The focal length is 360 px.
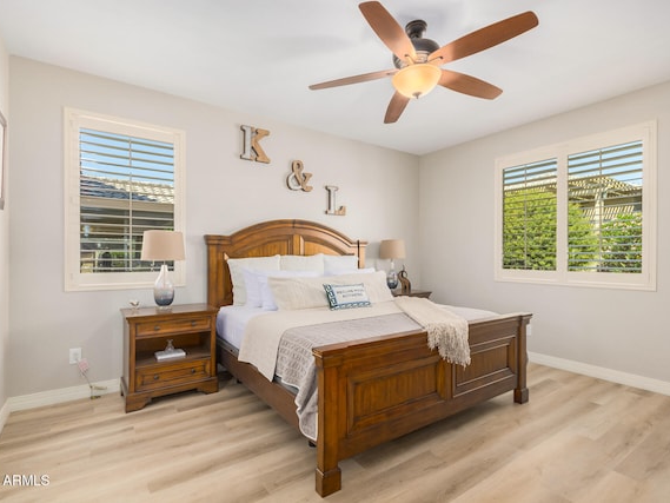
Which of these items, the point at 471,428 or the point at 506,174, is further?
the point at 506,174

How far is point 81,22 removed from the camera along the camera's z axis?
8.02 ft

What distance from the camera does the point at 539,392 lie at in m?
3.14

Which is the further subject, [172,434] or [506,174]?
[506,174]

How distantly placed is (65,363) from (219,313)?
4.06 ft

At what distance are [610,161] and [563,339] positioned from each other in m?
1.84

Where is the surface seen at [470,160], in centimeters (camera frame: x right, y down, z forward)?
(178, -119, 472)

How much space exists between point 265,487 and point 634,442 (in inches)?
91.5

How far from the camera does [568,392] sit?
3.13 meters

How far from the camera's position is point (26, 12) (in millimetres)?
2352

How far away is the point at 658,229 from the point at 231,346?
386 centimetres

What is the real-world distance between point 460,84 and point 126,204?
114 inches

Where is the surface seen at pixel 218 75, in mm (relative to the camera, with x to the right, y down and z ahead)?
(-982, -1484, 3098)

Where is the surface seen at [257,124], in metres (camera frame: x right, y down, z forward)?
(-0.84, -1.37, 3.95)

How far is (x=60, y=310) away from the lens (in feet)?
9.86

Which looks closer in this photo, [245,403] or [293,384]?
[293,384]

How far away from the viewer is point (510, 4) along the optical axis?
84.9 inches

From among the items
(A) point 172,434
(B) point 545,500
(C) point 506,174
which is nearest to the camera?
(B) point 545,500

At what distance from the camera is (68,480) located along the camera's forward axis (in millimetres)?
1971

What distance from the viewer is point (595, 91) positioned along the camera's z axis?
327cm

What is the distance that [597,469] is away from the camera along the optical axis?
6.66ft

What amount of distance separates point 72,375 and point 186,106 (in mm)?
2579

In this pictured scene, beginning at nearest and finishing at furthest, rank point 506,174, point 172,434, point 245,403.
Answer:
point 172,434, point 245,403, point 506,174
